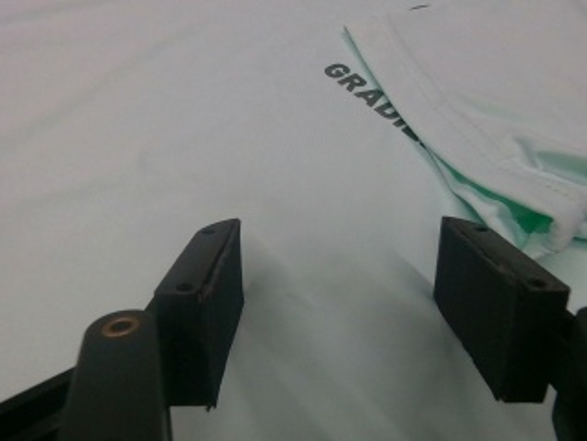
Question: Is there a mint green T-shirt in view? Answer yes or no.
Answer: Yes

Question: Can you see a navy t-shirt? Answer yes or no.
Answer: No

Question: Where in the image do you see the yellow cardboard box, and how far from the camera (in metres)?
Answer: Not in view

